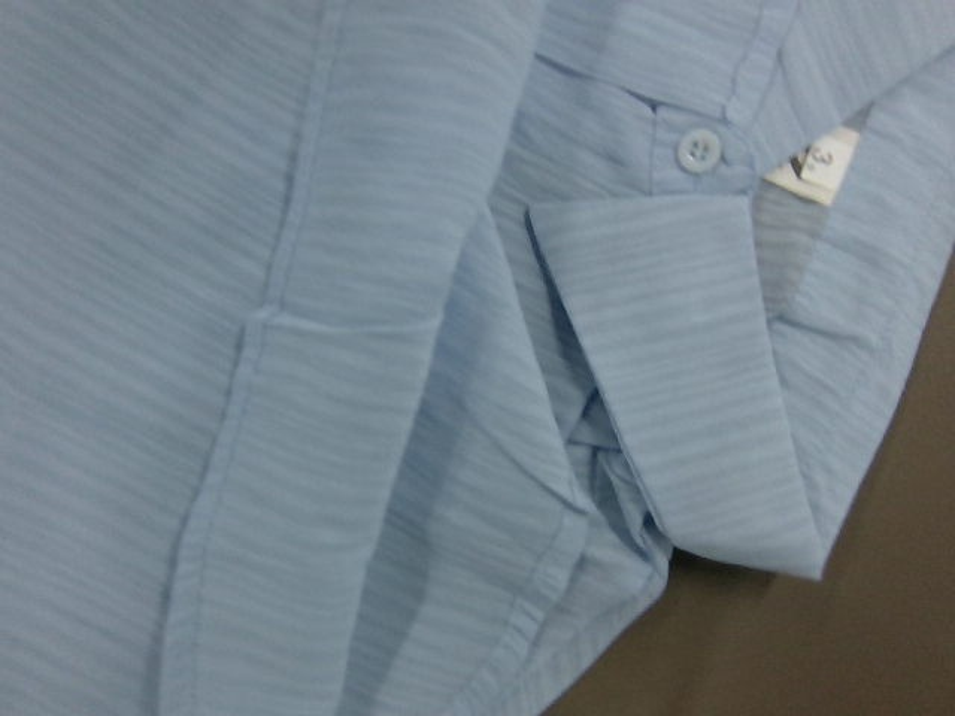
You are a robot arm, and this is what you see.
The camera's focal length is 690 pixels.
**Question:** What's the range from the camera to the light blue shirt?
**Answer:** Approximately 18 cm.

